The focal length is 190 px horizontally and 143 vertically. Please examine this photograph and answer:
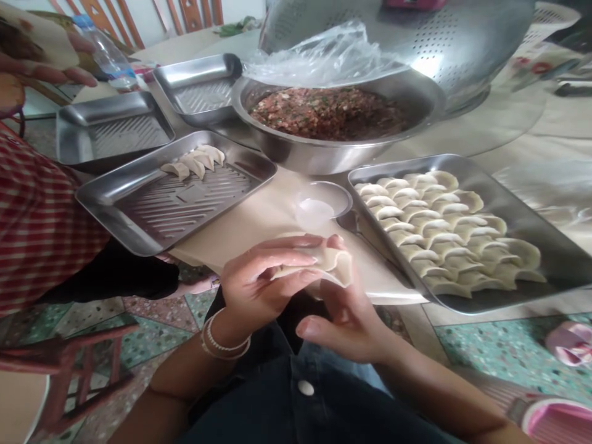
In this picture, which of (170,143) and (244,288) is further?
(170,143)

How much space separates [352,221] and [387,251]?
0.069 meters

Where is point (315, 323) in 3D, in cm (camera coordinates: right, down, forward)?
(1.1, 8.8, 13.4)

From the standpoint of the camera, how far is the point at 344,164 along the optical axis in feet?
1.059

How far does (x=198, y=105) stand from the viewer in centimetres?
37.9

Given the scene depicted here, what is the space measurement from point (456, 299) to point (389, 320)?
0.891 m

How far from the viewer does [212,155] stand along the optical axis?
330 mm

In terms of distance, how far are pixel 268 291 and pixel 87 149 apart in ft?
1.575

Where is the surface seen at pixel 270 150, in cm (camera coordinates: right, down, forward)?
(-4.0, -13.9, 28.2)

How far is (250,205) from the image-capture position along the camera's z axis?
0.302m

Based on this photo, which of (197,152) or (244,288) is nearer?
(244,288)

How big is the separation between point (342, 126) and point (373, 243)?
243mm

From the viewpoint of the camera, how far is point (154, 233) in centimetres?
25.9

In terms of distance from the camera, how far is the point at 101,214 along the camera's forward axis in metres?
0.228

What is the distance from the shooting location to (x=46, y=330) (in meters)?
0.742

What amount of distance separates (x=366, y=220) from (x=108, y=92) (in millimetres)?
656

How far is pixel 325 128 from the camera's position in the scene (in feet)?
1.012

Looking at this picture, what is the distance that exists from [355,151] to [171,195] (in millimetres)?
300

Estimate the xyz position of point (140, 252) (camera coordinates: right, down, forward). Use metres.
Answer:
(-0.185, 0.048, 0.204)

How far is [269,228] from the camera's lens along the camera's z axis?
29.0cm
